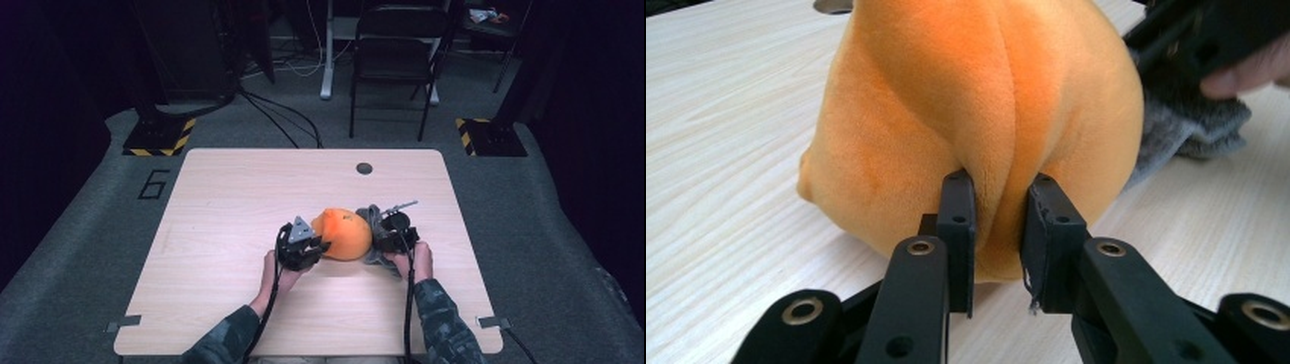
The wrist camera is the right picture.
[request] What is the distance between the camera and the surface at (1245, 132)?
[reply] 9.3 in
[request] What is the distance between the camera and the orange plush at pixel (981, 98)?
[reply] 3.9 in
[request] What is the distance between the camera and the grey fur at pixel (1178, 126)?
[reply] 7.1 in
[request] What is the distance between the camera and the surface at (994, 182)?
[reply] 3.6 in
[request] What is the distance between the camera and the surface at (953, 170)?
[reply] 3.9 in
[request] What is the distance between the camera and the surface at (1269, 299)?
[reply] 2.3 in
